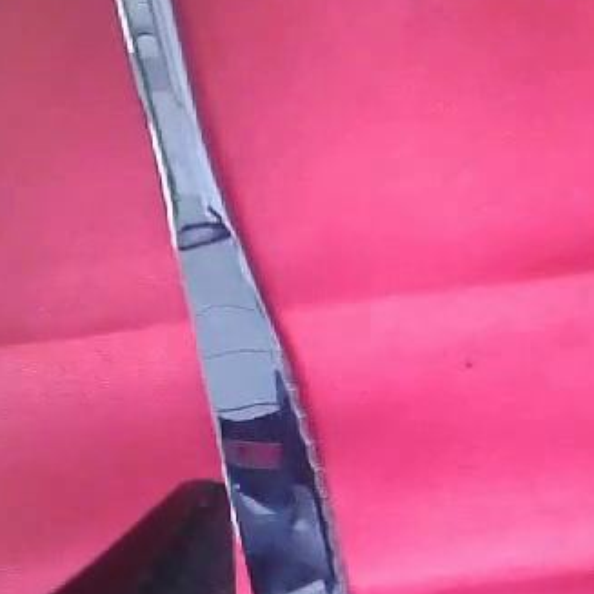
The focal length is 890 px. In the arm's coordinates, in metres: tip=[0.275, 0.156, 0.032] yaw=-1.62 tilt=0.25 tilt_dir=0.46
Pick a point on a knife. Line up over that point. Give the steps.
Knife: at (280, 513)
Going straight down, the gripper lands at: (458, 450)
Offset right in the image ~ -0.031 m
Offset up in the image ~ -0.013 m
Image right, in the arm's axes = (cos(yaw), sin(yaw)) = (cos(-1.62), sin(-1.62)) = (-0.049, -0.999)
Image up, in the arm's axes = (-sin(yaw), cos(yaw)) = (0.999, -0.049)
Move = offset right * image right + offset up * image up = -0.031 * (-0.049, -0.999) + (-0.013) * (0.999, -0.049) = (-0.011, 0.032) m
Goal = tip + move = (0.275, 0.156) + (-0.011, 0.032) = (0.264, 0.188) m
Distance to move = sqrt((-0.011)**2 + 0.032**2) = 0.034 m
Already lined up (within 0.02 m)? 0.034 >= 0.02, so no
